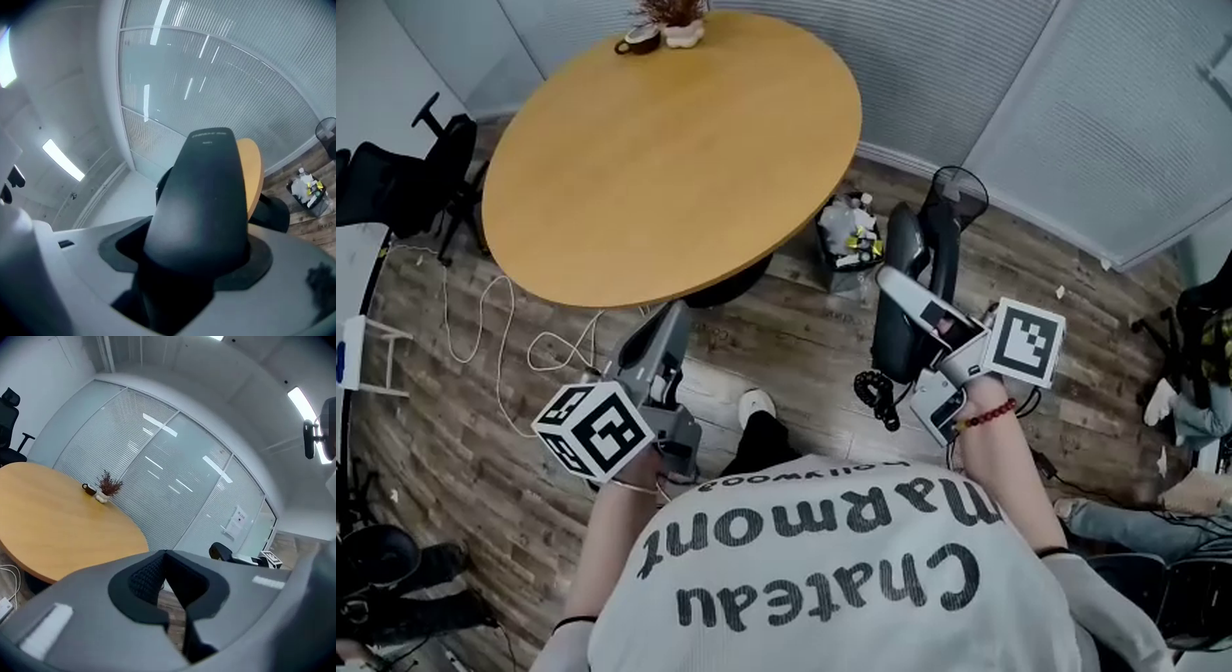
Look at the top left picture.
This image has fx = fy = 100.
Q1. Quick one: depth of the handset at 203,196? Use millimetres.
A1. Approx. 74 mm

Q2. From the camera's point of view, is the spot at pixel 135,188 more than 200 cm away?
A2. Yes

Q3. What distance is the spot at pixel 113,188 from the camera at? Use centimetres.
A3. Approx. 292.8 cm

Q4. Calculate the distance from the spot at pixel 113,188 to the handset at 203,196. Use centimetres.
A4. Approx. 339.5 cm

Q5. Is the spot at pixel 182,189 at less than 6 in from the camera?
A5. Yes

